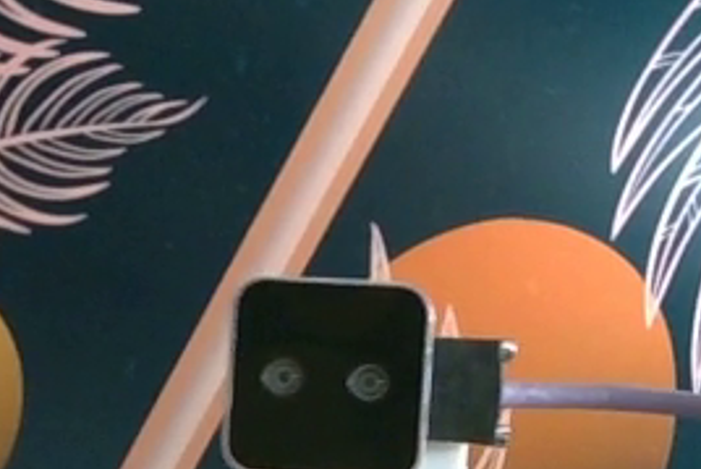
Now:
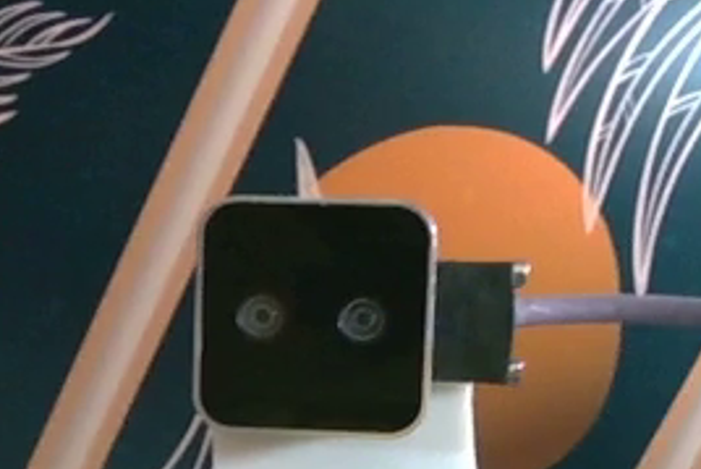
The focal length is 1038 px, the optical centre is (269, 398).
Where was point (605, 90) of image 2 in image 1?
[670, 193]
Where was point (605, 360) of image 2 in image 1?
[658, 452]
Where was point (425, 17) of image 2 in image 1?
[499, 116]
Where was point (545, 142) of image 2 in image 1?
[609, 239]
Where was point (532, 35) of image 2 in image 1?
[601, 138]
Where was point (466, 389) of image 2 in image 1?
moved
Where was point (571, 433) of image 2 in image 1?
out of view
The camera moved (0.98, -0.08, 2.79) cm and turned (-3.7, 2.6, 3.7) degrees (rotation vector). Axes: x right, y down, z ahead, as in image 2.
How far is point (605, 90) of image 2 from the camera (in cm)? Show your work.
Same point in image 1: (670, 193)
Lens distortion: small
Without the rotation = (670, 193) rotated by (3.7, -2.6, -3.7) degrees = (606, 102)
Shift in y = 102 - 90 = 12 px
Pixels from centre = 102 - 398 = -296 px
Depth = (focal length × move down - pixels from centre × move ahead) / shift = (1038 × (-0.08) - (-296) × 2.79) / 12 = (-83.04 - (-825.84)) / 12 = 742.8 / 12 = 61.9 cm
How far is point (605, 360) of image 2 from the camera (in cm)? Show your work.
Same point in image 1: (658, 452)
Lens distortion: small
Without the rotation = (658, 452) rotated by (3.7, -2.6, -3.7) degrees = (605, 361)
Shift in y = 361 - 360 = 1 px, too small to triangulate
Estimated depth ≈ 64.6 cm
